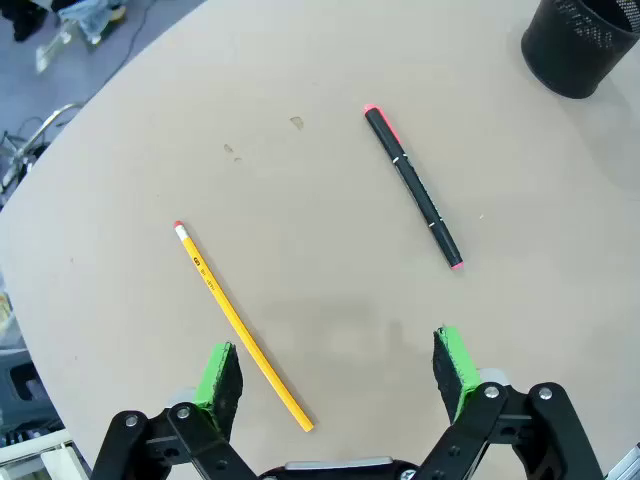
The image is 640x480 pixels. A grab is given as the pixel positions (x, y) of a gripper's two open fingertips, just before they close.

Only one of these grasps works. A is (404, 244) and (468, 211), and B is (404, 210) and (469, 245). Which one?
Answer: A

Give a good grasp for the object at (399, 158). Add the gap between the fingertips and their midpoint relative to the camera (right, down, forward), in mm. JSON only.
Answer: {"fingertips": [[381, 199], [441, 166]], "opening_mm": 50, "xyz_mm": [65, -44, 248]}

